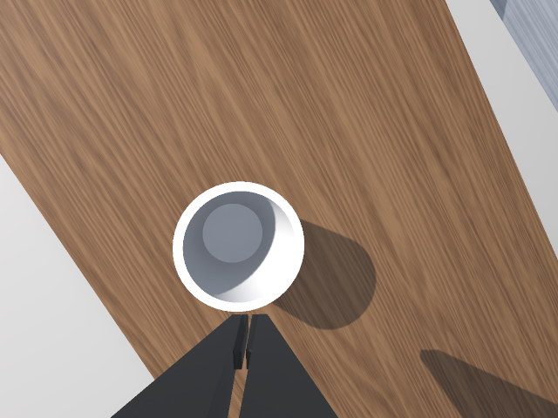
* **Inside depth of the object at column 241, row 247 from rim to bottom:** 52 millimeters
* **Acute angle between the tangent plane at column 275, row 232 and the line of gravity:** 9 degrees
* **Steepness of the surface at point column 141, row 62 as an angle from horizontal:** 0 degrees
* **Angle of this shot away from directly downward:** 12 degrees
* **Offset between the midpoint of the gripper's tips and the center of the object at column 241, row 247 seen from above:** 13 millimeters
